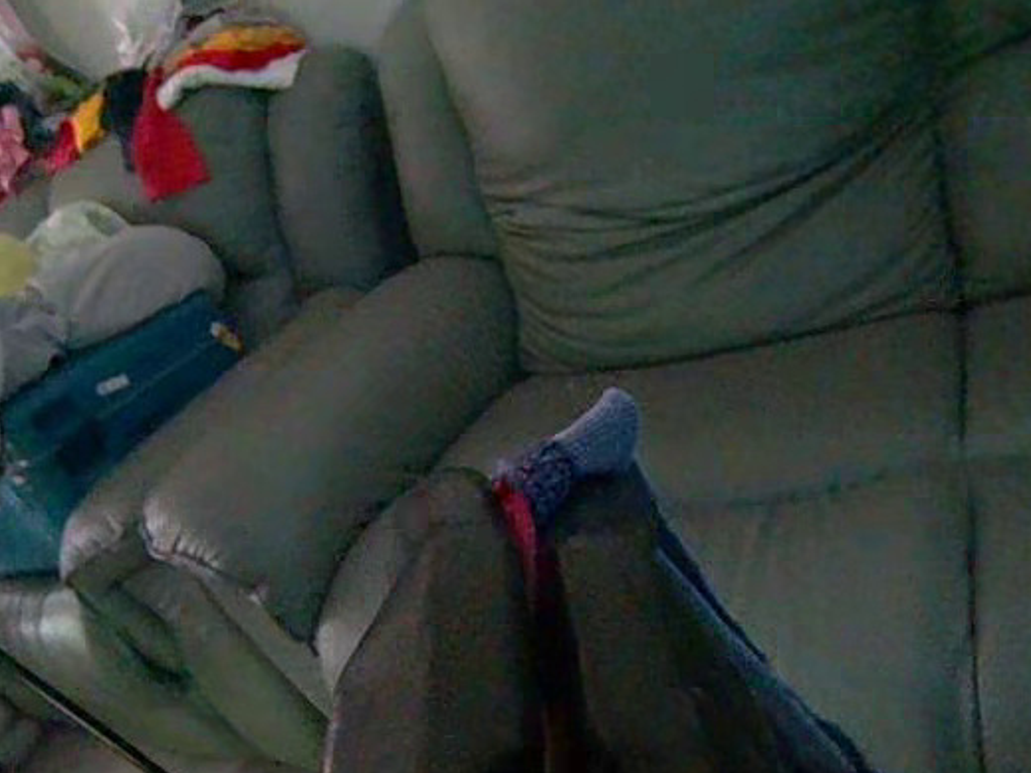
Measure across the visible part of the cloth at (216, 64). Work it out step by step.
Physical size ≈ 20.3 cm
Endpoints: (165, 73), (304, 49)
Size in pixels = sqrt((304 - 165)^2 + (73 - 49)^2) = 141 px
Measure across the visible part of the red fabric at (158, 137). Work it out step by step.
Physical size ≈ 13.5 cm
Endpoints: (143, 102), (181, 191)
Size in pixels = sqrt((181 - 143)^2 + (191 - 102)^2) = 97 px
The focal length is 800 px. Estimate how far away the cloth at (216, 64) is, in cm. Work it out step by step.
Distance from the camera = focal length * physical size / size in pixels = 800 * 20.3 / 141 = 115.2 cm
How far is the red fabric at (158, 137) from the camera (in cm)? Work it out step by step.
Distance from the camera = focal length * physical size / size in pixels = 800 * 13.5 / 97 = 111.3 cm
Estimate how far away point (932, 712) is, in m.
0.448
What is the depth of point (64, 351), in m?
1.015
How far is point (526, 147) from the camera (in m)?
0.877
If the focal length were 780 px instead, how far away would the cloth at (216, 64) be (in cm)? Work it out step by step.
Distance from the camera = focal length * physical size / size in pixels = 780 * 20.3 / 141 = 112.3 cm
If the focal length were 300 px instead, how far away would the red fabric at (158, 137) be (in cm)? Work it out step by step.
Distance from the camera = focal length * physical size / size in pixels = 300 * 13.5 / 97 = 41.8 cm
